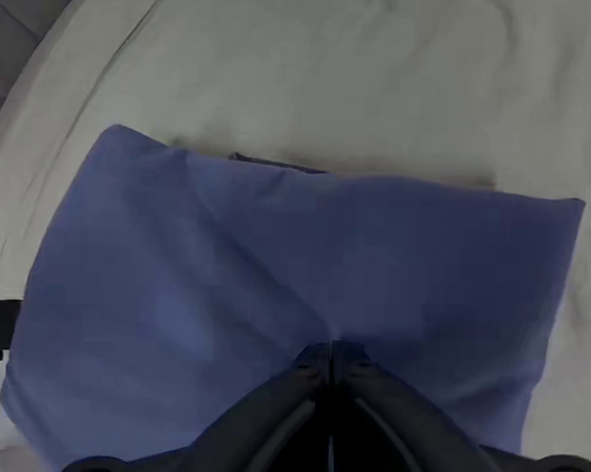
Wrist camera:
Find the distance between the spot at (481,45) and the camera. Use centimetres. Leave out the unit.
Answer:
14.1
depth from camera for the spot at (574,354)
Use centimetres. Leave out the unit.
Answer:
9.4
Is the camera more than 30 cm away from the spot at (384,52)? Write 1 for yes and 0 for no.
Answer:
0
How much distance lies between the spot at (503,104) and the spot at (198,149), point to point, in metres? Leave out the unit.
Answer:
0.172
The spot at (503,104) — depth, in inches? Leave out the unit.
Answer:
5.1
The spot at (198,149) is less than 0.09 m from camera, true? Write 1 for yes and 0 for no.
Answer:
0
